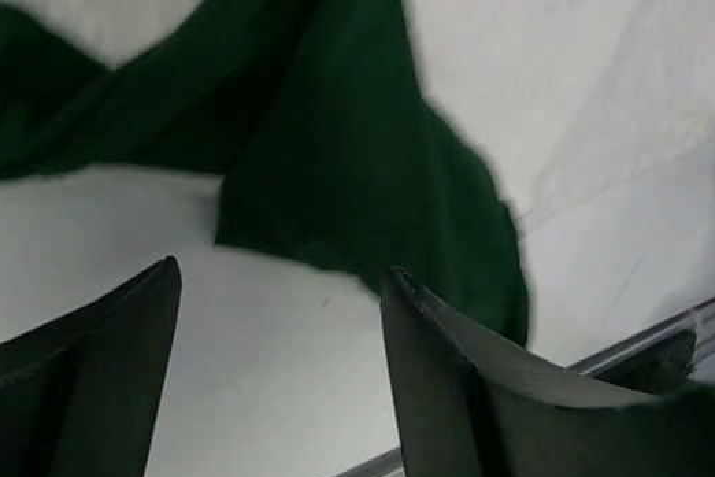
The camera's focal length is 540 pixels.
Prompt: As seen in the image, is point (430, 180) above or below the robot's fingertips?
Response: above

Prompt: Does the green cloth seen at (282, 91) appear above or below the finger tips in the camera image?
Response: above

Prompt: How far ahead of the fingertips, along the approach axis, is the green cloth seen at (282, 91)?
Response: 2.7 in

